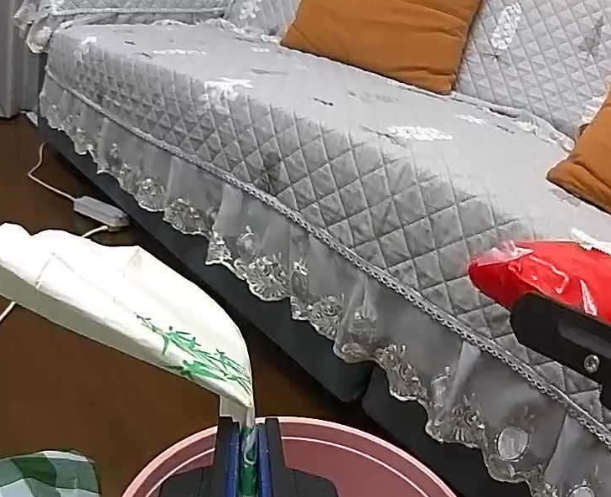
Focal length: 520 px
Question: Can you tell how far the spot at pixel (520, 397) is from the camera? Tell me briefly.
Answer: In this image, the depth of the spot at pixel (520, 397) is roughly 49.6 cm.

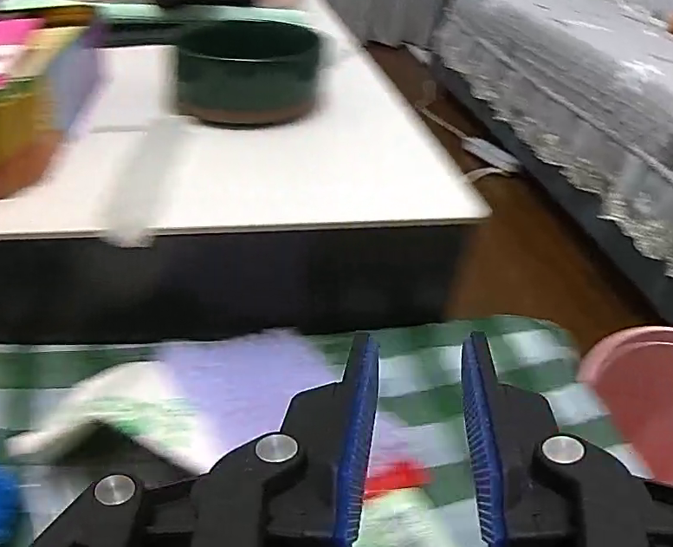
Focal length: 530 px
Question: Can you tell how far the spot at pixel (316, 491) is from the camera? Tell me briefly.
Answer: In this image, the depth of the spot at pixel (316, 491) is roughly 7.7 cm.

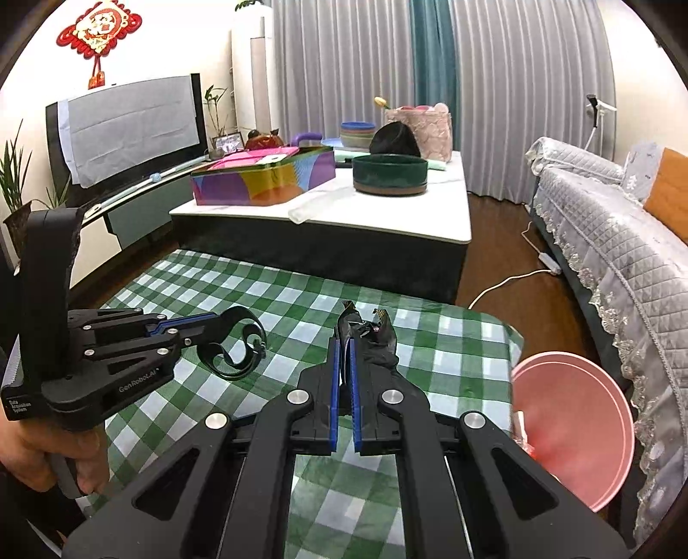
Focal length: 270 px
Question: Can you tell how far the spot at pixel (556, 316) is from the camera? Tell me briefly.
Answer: In this image, the depth of the spot at pixel (556, 316) is roughly 70.4 cm.

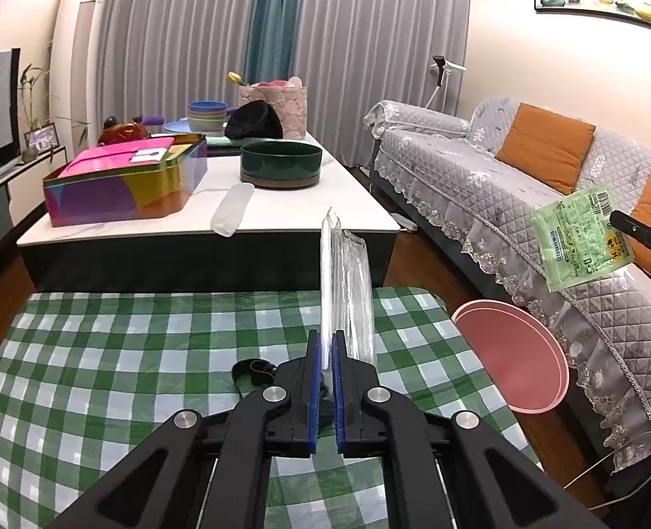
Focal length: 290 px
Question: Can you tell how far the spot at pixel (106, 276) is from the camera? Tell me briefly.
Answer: In this image, the depth of the spot at pixel (106, 276) is roughly 31.2 cm.

